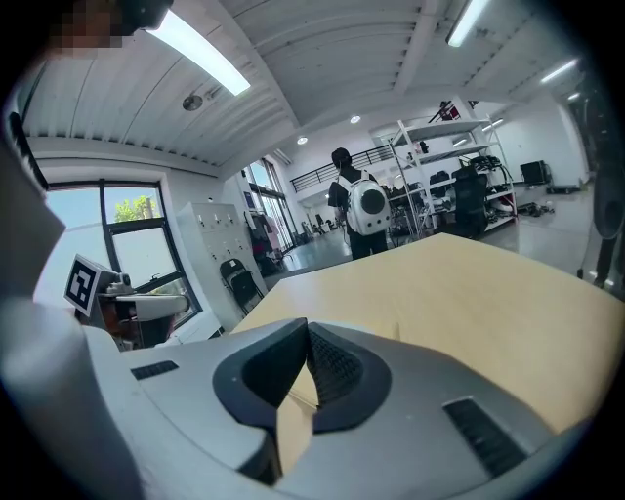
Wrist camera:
<question>Which is further into the scene, point [257, 220] or point [377, 133]?</question>
<answer>Point [377, 133] sits farther back.</answer>
<question>How far is point [212, 253] from me, looking through this camera? A rough figure will do.</question>
<answer>It's roughly 5 feet from the lens.</answer>
<question>Range to point [236, 179]? A rough figure will do.</question>
<answer>11 feet, roughly.</answer>
